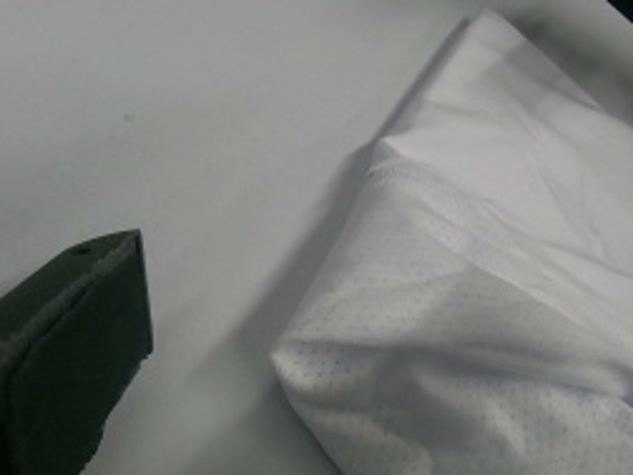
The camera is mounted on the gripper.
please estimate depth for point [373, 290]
11.1 centimeters
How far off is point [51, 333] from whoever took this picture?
6.5 centimeters
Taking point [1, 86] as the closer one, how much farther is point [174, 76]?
2.6 centimeters
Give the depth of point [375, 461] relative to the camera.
11.0 centimeters
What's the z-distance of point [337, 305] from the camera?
10.9 centimeters
